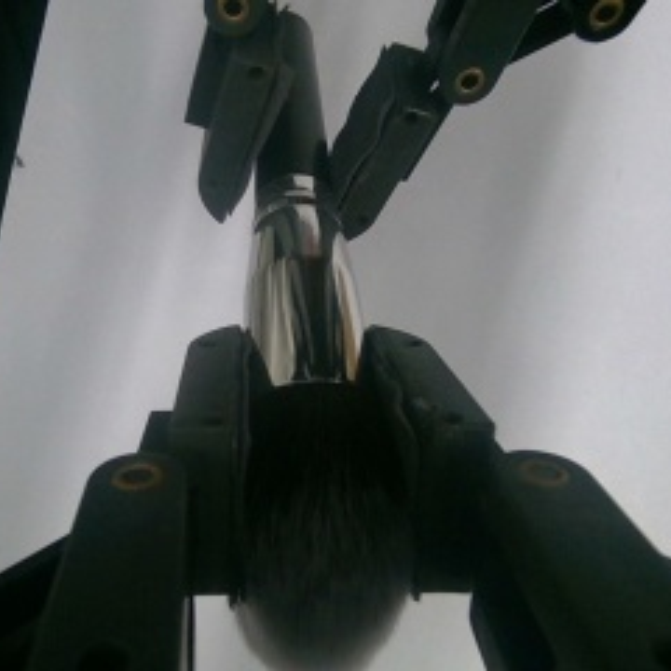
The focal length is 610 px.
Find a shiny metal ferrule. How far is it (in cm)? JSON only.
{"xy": [300, 289], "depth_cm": 8.6}
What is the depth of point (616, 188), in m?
0.208
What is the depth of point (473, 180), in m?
0.204
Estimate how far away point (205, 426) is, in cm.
7.4
